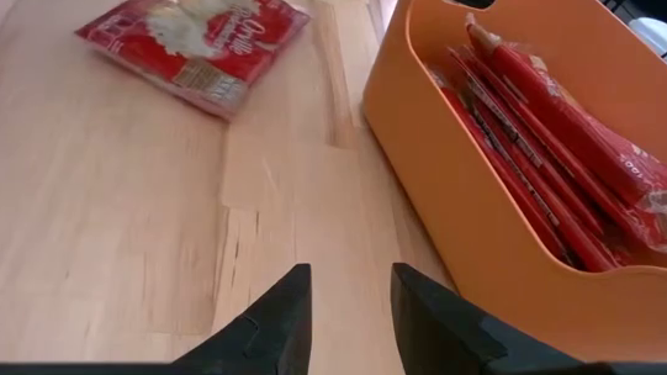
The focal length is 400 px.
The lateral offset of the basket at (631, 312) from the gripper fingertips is 11.3cm to the right.
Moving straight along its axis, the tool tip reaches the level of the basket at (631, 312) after 3.7cm.
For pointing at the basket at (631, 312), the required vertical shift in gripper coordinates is down.
